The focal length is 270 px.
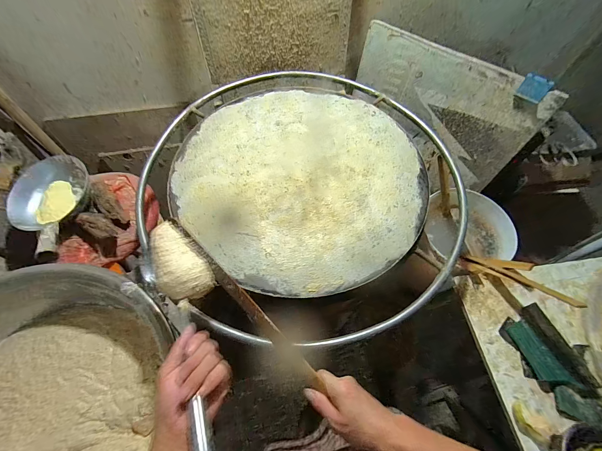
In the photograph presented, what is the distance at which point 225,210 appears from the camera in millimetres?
629

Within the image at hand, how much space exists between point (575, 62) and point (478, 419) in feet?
5.201

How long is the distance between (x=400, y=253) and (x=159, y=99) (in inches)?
38.77

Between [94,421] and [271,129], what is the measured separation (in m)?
0.790

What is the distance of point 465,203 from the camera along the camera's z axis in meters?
0.678

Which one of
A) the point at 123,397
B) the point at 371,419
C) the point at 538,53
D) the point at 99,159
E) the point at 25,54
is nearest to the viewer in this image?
the point at 371,419

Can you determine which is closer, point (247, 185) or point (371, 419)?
point (371, 419)

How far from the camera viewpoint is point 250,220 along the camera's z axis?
0.615 m

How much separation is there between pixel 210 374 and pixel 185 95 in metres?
0.987

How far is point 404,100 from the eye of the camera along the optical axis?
967mm

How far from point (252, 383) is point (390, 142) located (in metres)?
1.123

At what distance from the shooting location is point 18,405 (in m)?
0.576

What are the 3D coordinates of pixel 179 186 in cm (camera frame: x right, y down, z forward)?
(-29.7, -9.5, 66.0)

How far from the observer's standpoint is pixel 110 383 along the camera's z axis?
606 mm

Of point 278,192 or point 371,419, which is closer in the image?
point 371,419

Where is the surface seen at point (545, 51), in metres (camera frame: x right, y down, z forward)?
(1.094, -0.779, 1.207)

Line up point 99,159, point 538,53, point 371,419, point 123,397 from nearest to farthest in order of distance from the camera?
1. point 371,419
2. point 123,397
3. point 99,159
4. point 538,53

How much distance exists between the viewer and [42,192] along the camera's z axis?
2.545 ft

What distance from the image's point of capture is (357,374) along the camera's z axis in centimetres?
110.4

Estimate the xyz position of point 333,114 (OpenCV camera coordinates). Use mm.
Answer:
(95, -320, 779)

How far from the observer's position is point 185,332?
352 mm

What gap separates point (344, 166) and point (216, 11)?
61.3 cm

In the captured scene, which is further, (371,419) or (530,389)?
(530,389)
